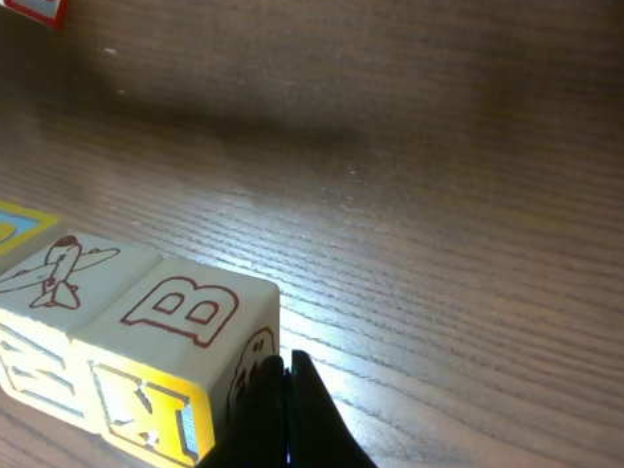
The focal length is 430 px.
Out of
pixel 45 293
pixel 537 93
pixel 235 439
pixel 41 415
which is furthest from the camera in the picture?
pixel 41 415

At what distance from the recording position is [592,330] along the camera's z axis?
0.166 m

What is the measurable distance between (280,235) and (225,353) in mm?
103

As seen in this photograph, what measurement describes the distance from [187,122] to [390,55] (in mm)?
86

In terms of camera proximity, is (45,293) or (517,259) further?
(517,259)

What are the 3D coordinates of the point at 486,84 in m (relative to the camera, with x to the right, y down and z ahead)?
(0.062, -0.054, 0.158)

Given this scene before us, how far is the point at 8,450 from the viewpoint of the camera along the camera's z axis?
0.745 feet

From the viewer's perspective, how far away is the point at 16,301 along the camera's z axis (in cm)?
8.6

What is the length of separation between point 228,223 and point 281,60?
0.070 meters

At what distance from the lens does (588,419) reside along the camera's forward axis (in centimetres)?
17.1

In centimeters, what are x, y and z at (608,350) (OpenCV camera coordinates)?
(10.8, 4.3, 16.6)

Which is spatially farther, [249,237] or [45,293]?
[249,237]

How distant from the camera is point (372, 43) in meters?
0.162

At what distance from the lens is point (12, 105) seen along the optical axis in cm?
19.3

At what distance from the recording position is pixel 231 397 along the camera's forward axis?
0.082 m

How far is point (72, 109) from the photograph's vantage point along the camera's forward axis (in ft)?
0.616

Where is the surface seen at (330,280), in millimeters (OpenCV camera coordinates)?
(7, 19, 180)

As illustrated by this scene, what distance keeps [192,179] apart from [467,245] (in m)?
0.115

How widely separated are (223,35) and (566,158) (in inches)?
5.40

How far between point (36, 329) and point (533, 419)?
178 millimetres

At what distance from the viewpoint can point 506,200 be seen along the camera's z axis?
0.164 metres

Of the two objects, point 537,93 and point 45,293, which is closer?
point 45,293

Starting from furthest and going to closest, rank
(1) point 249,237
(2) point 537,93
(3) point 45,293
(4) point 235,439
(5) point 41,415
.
(5) point 41,415
(1) point 249,237
(2) point 537,93
(3) point 45,293
(4) point 235,439
